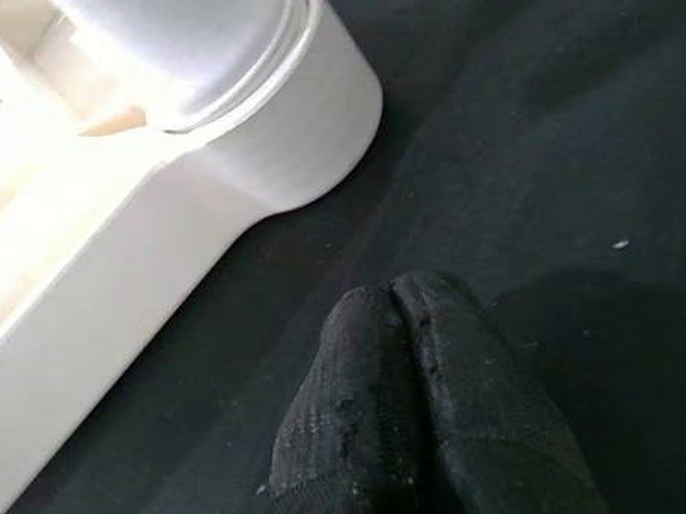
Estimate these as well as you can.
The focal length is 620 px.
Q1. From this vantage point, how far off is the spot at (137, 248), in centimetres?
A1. 14.6 centimetres.

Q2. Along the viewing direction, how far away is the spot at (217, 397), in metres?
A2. 0.152 metres.

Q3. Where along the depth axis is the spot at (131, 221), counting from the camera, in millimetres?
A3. 141 millimetres.

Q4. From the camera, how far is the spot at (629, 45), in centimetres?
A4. 13.1 centimetres.

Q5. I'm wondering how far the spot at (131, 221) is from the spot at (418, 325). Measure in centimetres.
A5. 8.8 centimetres.

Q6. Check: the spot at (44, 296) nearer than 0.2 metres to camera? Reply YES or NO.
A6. YES.

